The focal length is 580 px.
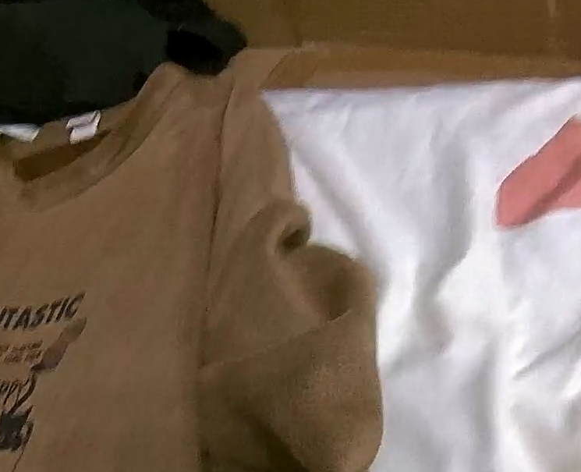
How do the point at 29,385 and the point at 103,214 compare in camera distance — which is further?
the point at 103,214

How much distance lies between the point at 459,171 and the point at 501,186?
24 millimetres

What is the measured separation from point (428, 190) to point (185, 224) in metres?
0.13

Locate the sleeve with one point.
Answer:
(336, 377)

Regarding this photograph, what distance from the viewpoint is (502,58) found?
0.38m

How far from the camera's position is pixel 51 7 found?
47.4 cm

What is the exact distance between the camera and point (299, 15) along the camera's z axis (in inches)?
18.27

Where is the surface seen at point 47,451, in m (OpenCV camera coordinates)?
(-0.112, 0.092, 0.234)

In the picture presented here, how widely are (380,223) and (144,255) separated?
0.12m

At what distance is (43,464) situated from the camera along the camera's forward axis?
0.755ft

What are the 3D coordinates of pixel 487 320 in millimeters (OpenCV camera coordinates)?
(78, 32, 219)

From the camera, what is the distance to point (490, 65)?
381 millimetres

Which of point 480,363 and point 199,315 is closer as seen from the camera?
point 480,363

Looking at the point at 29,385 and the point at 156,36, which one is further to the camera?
the point at 156,36

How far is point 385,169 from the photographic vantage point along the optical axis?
0.987 feet

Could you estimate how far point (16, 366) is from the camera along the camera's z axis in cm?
28.2

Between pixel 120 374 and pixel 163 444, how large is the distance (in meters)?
0.05

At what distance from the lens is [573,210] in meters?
0.24
